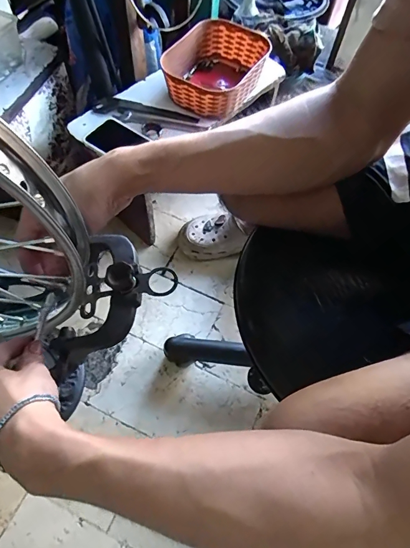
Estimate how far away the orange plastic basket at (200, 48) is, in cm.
74.4
